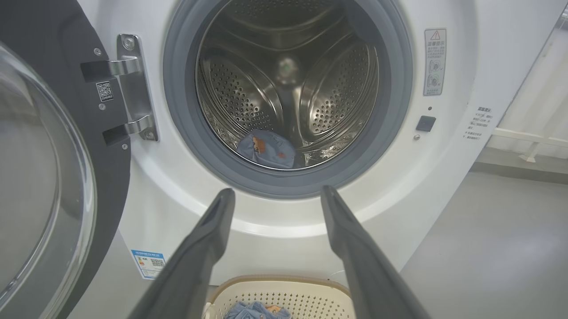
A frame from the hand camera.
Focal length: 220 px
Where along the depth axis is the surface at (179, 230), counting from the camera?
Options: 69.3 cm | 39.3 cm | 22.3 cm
39.3 cm
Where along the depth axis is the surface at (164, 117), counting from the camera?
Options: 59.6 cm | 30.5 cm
30.5 cm
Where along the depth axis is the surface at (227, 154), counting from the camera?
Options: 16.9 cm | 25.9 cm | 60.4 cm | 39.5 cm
39.5 cm
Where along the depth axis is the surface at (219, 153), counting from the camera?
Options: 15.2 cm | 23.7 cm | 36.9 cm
36.9 cm
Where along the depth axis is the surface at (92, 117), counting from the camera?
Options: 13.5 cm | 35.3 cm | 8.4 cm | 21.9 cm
21.9 cm
